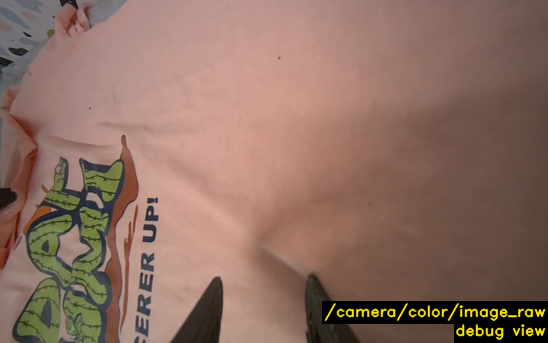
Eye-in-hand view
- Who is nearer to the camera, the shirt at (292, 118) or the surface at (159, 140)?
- The shirt at (292, 118) is closer to the camera.
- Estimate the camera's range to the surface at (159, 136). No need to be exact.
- Maybe 16 cm.
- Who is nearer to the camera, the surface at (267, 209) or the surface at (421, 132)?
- The surface at (421, 132) is nearer.
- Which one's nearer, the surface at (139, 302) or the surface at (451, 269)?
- That would be the surface at (451, 269).
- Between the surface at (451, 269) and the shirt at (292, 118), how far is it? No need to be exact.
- 9 cm
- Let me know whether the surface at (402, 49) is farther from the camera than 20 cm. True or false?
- False.
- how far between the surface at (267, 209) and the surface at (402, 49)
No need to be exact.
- About 10 cm apart.
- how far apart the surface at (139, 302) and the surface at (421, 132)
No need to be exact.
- I'd say 20 cm.
